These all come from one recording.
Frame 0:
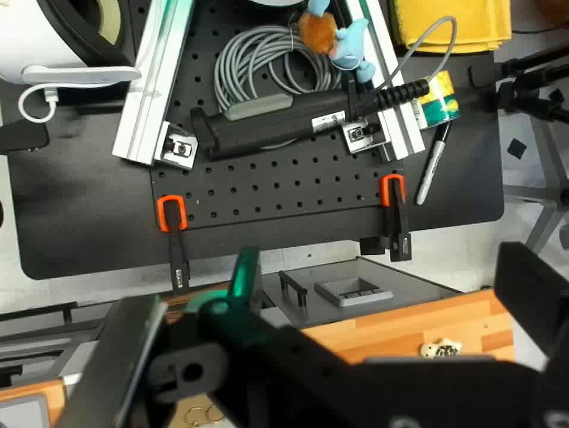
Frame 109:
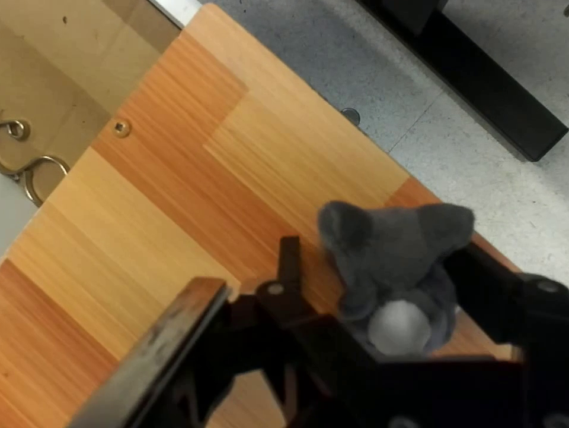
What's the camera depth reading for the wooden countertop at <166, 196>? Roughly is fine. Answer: The depth is 0.18 m.
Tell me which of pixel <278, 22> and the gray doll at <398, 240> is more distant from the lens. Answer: Pixel <278, 22> is further away.
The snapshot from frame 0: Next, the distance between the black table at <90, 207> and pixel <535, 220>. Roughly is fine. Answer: Estimated: 1.52 m.
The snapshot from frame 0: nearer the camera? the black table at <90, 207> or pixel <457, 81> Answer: The closer one is the black table at <90, 207>.
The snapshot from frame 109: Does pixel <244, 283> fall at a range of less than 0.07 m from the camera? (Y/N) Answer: N.
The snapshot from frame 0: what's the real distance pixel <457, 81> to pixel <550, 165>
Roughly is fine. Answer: My estimate is 0.99 m.
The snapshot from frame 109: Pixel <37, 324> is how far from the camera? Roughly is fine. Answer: 0.19 m.
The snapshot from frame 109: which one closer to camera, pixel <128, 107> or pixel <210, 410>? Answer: Should be pixel <210, 410>.
